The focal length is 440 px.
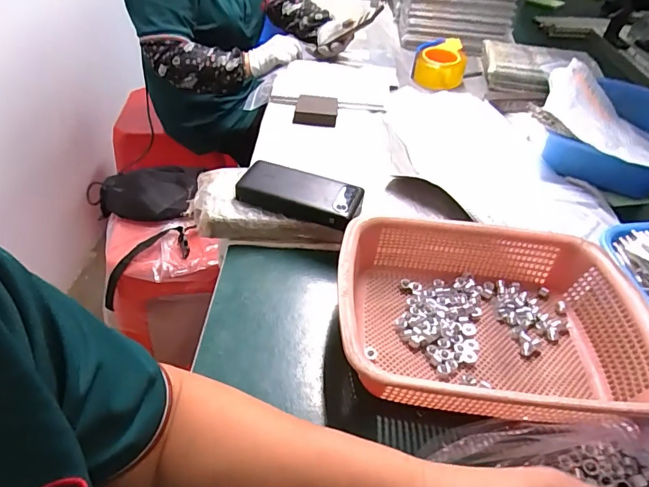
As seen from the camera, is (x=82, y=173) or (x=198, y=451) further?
(x=82, y=173)

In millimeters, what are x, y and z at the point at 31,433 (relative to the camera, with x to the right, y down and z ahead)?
(-126, 81, 181)

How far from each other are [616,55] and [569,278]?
0.87 metres

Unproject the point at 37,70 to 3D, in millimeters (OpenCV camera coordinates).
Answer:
(-691, -416, 1021)

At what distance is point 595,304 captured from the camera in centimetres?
49.7

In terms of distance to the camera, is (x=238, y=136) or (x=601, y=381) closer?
(x=601, y=381)

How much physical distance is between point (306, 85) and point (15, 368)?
78.3 cm

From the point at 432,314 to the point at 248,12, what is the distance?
0.87m

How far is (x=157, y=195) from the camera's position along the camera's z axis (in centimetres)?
91.6

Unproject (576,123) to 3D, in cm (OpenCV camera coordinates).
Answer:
(36.9, -17.6, 67.6)

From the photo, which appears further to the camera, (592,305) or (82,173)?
(82,173)

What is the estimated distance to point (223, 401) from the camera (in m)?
0.33

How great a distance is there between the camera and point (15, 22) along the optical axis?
0.88m

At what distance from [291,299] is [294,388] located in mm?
110

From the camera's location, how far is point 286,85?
0.87m

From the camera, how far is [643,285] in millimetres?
486

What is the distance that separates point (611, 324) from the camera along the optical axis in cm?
47.2

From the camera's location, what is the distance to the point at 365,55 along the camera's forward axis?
1.04m

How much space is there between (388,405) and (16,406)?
0.32 metres

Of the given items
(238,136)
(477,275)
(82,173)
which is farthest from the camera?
(82,173)

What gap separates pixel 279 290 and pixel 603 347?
344 millimetres

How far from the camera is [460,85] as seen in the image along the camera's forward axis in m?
0.96

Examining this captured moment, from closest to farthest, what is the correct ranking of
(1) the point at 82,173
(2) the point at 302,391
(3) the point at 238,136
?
1. (2) the point at 302,391
2. (3) the point at 238,136
3. (1) the point at 82,173
